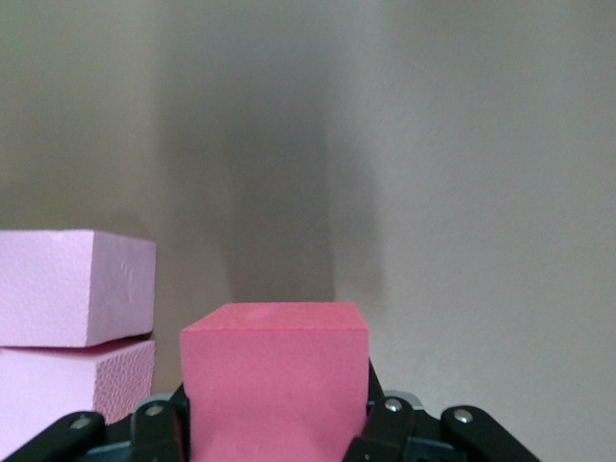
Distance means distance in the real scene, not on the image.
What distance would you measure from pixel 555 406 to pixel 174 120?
0.305m

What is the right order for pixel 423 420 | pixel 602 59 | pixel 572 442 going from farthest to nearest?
pixel 602 59 → pixel 572 442 → pixel 423 420

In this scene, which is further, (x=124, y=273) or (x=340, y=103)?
(x=340, y=103)

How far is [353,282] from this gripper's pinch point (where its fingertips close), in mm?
87

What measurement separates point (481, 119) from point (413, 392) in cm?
17.8

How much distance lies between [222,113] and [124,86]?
0.081 m

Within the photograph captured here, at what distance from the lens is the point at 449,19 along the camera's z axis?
0.253 metres

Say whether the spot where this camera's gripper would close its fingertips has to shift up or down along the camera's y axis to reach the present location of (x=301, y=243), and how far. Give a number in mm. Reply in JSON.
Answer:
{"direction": "up", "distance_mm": 53}

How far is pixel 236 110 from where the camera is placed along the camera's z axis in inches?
10.29

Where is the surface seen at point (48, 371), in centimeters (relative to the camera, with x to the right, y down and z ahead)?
(-13.3, 7.1, 18.8)

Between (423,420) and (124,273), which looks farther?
(124,273)

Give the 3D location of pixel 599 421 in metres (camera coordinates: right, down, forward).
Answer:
(0.165, 0.108, 0.211)

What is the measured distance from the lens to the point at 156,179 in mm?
261

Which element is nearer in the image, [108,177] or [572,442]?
[572,442]

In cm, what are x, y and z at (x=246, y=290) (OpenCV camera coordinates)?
(-4.1, 3.8, 24.3)

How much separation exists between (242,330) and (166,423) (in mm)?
33

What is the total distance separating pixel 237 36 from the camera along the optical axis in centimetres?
26.9

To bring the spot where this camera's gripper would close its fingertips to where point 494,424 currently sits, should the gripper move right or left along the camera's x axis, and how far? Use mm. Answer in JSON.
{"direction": "right", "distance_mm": 62}

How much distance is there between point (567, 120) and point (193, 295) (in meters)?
0.267

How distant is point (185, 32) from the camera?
10.81 inches

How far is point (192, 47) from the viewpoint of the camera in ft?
0.893

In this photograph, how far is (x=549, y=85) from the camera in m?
0.240

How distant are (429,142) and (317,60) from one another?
3.84 inches

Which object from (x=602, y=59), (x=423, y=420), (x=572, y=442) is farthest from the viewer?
(x=602, y=59)

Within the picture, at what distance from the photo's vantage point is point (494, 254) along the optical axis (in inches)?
9.04

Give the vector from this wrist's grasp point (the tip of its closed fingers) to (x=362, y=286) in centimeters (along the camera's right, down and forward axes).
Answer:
(4.4, -2.6, 7.2)

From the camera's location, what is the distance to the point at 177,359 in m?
0.243
